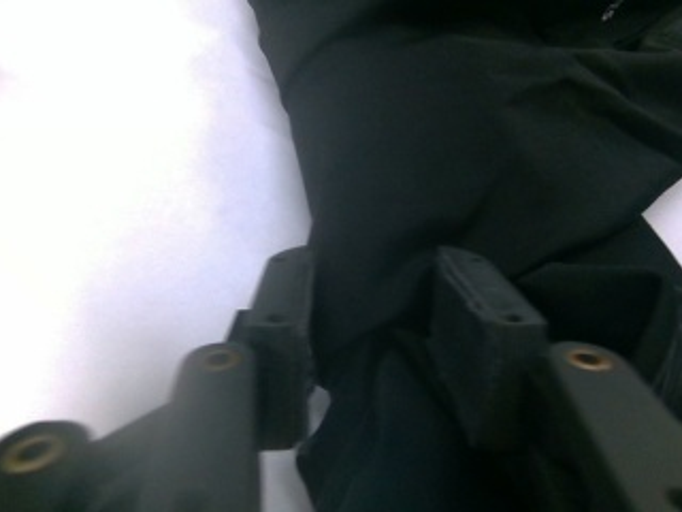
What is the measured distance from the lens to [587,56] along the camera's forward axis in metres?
0.145

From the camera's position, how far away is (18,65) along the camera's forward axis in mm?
161

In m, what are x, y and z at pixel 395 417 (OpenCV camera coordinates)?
(0.010, 0.029, 0.085)

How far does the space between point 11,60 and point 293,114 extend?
0.351 feet

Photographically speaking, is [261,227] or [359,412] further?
[261,227]

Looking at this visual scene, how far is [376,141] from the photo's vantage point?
0.115 m

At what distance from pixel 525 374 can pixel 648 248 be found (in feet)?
0.260

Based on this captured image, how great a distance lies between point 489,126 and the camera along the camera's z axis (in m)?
0.116

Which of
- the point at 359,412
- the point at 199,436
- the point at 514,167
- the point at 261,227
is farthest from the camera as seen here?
the point at 261,227

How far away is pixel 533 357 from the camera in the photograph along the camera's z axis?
0.070 meters

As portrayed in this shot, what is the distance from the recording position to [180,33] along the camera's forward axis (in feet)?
0.579

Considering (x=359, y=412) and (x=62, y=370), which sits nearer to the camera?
(x=359, y=412)

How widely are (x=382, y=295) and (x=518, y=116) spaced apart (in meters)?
0.062

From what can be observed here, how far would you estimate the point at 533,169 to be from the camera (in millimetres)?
113

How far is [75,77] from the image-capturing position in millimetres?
161

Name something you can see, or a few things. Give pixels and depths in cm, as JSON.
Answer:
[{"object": "garment", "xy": [501, 139], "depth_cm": 11.5}]

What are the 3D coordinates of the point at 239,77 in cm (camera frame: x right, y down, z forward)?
(-3.7, -6.5, 16.9)

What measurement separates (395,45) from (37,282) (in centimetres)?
12.0
